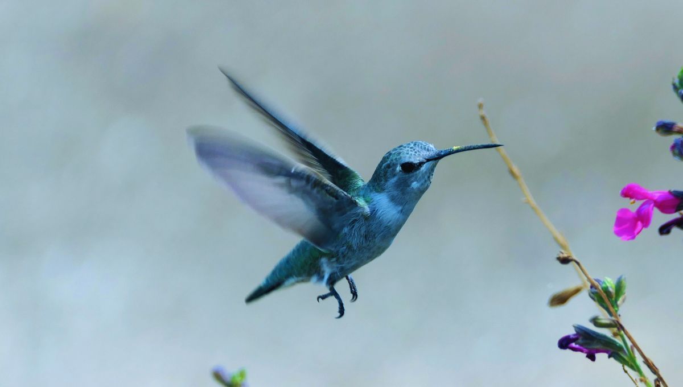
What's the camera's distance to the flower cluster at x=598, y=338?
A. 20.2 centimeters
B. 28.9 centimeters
B.
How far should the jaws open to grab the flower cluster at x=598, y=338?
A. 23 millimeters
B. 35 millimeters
A.
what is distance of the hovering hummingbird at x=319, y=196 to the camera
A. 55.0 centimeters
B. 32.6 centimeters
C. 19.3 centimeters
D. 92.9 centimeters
B.
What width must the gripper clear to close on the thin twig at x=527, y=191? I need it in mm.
2 millimeters
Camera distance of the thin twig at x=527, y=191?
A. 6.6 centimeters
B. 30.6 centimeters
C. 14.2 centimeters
B.
